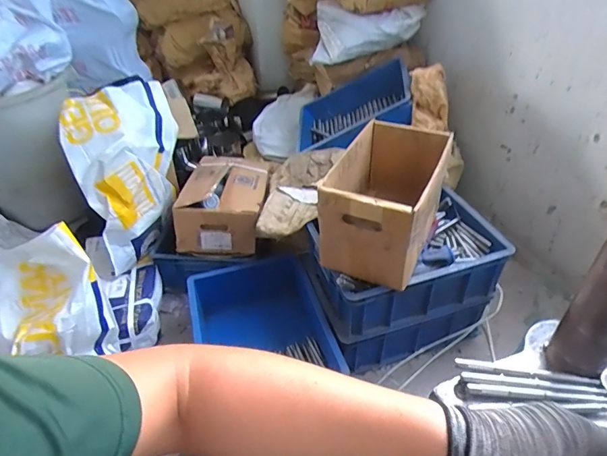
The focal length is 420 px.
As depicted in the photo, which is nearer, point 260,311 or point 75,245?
point 75,245

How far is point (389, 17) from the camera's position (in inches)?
53.55

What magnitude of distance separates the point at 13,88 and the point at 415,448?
1.53 m

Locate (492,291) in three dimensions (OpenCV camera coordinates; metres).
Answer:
(0.443, 0.149, 0.991)

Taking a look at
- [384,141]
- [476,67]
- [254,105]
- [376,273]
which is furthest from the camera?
[254,105]

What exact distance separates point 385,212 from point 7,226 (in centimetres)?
130.1

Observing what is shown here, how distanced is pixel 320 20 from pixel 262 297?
100.0 cm

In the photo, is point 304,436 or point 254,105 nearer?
point 304,436

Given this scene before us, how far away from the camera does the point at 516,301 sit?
119.9 centimetres

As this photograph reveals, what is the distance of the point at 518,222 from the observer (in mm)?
1335

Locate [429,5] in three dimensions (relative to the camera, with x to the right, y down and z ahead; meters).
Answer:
(0.427, -0.752, 1.428)

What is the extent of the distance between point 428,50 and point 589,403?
1.33 meters

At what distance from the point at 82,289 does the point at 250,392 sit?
2.198ft

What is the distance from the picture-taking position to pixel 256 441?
1.205ft

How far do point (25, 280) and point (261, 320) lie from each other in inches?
22.25

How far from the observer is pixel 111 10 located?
144.7 centimetres

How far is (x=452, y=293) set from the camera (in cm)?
94.3

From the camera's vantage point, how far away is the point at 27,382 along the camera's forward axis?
27.1 centimetres

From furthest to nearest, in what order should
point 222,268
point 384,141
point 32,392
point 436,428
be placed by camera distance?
point 222,268, point 384,141, point 436,428, point 32,392

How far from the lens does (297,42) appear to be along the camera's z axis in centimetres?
174.2

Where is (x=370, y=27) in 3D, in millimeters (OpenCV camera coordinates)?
(221, -658, 1394)

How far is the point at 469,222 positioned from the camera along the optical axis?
1031 millimetres

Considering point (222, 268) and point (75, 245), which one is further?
point (222, 268)
